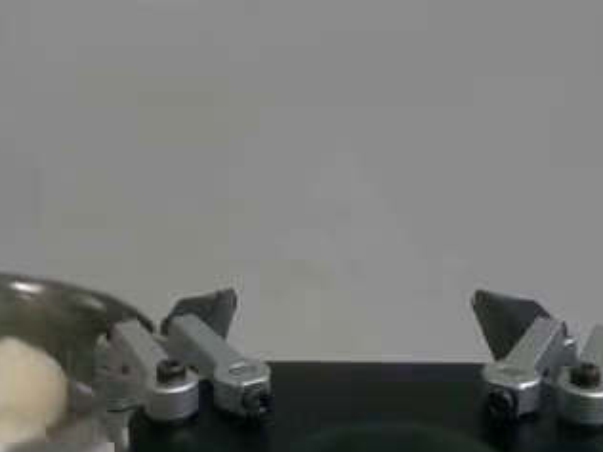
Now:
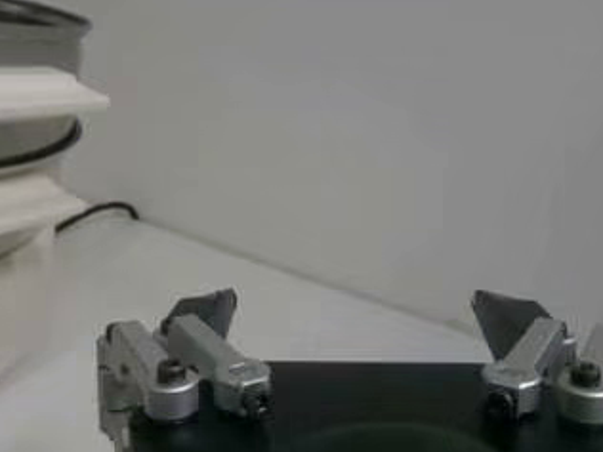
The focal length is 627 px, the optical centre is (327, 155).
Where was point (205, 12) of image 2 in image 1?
[297, 272]
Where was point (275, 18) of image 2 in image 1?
[371, 282]
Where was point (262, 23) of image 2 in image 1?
[357, 287]
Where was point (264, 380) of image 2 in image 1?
on the gripper
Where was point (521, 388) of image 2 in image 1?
on the gripper
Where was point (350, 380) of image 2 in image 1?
on the gripper
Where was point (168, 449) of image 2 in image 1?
on the gripper
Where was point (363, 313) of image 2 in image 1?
out of view
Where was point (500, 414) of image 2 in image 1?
on the gripper
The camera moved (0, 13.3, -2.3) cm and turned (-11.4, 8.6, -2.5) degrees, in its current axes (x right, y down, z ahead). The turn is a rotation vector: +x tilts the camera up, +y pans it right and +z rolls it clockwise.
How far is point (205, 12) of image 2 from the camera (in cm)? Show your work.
Same point in image 1: (297, 272)
Lens distortion: small
Corrected for the turn = (297, 272) rotated by (11.4, -8.6, 2.5) degrees = (200, 143)
Disparity in y = 143 - 12 = 131 px
Pixels from centre = 143 - 155 = -12 px
Depth = (focal length · move down - pixels from centre · move ahead) / disparity = (627 · 13.3 - (-12) · (-2.3)) / 131 = (8339.1 - 27.6) / 131 = 8311.5 / 131 = 63.4 cm
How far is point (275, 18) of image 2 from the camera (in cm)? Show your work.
Same point in image 1: (371, 282)
Lens distortion: small
Corrected for the turn = (371, 282) rotated by (11.4, -8.6, 2.5) degrees = (274, 155)
Disparity in y = 155 - 18 = 137 px
Pixels from centre = 155 - 155 = 0 px
Depth = (focal length · move down - pixels from centre · move ahead) / disparity = (627 · 13.3 - 0 · (-2.3)) / 137 = (8339.1 - 0) / 137 = 8339.1 / 137 = 60.9 cm
